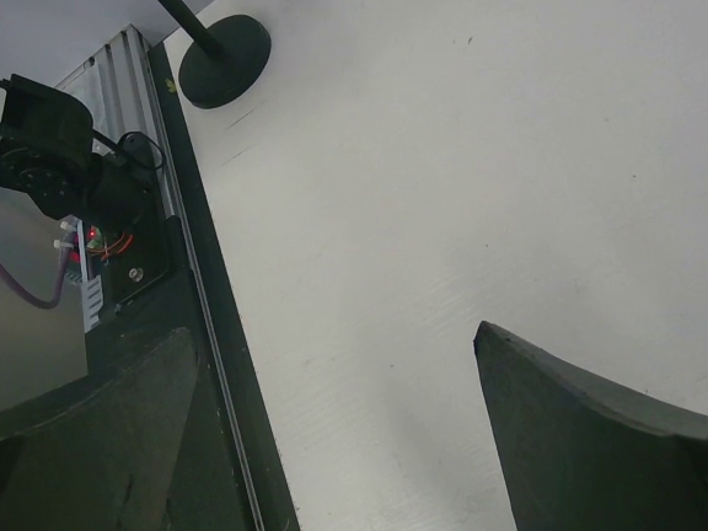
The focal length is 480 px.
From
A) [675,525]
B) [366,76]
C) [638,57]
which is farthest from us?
[366,76]

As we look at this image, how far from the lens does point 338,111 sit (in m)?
0.427

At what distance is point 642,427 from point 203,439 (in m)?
0.337

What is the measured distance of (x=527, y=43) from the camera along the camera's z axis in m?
0.373

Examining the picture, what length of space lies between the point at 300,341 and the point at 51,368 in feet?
0.904

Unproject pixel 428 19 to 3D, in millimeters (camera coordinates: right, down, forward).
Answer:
(65, -215, 425)

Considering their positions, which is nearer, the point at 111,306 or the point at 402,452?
the point at 402,452

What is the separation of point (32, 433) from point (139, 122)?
541 millimetres

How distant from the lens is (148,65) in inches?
23.98

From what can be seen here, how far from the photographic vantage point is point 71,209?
40.5 centimetres

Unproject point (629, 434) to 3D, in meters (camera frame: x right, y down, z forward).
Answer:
(0.041, 0.025, 0.071)

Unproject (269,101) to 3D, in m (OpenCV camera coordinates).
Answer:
(-0.083, -0.160, 0.471)

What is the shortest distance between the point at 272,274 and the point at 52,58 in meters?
0.509

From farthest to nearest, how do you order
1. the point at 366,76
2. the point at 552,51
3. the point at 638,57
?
the point at 366,76 > the point at 552,51 > the point at 638,57

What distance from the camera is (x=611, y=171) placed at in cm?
31.0

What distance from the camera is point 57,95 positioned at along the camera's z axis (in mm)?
380

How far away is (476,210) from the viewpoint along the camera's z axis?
13.27 inches

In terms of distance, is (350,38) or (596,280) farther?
(350,38)

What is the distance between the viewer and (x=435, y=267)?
1.093ft

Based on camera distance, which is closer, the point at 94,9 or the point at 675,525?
the point at 675,525

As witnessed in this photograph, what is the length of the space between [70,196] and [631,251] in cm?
41.7

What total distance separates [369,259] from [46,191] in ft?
0.880

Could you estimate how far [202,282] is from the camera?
1.369ft
